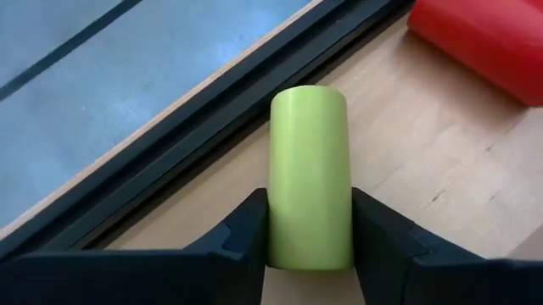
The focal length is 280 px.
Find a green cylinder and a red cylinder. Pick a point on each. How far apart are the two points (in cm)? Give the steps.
Green cylinder: pixel (310, 196), depth ≈ 8.4 cm
Red cylinder: pixel (487, 30), depth ≈ 9.5 cm
Offset across the image ≈ 8.5 cm
Depth offset = 9.5 - 8.4 = 1.1 cm
Total distance = √(offset across the image² + depth offset²) = √(8.5² + 1.1²) = 8.6 cm
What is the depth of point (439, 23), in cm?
10.3
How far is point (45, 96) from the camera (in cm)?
111.6
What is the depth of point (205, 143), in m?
0.107
